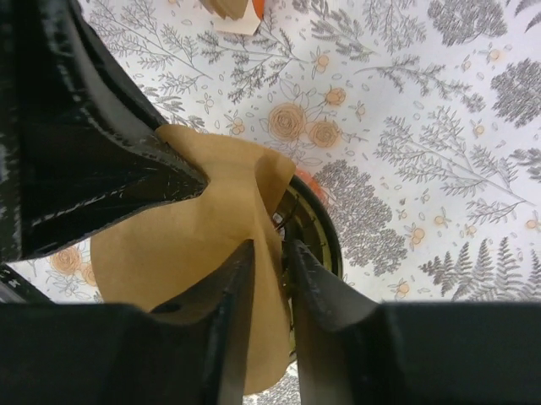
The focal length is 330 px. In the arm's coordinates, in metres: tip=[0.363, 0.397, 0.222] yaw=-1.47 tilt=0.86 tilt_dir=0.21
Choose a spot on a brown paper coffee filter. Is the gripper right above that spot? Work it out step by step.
Brown paper coffee filter: at (149, 257)
Where the gripper would land: (269, 249)
Error right in the image ~ -0.057 m
Error up in the image ~ -0.005 m
Image right, in the arm's axes = (cos(yaw), sin(yaw)) = (cos(-1.47), sin(-1.47)) = (0.101, -0.995)
Image up, in the arm's axes = (-sin(yaw), cos(yaw)) = (0.995, 0.101)
Move = error right * image right + error up * image up = -0.057 * (0.101, -0.995) + (-0.005) * (0.995, 0.101) = (-0.011, 0.056) m
New position = tip + move = (0.363, 0.397) + (-0.011, 0.056) = (0.352, 0.453) m
Distance to move = sqrt((-0.011)**2 + 0.056**2) = 0.057 m
Lined up (within 0.02 m)? 0.057 >= 0.02, so no
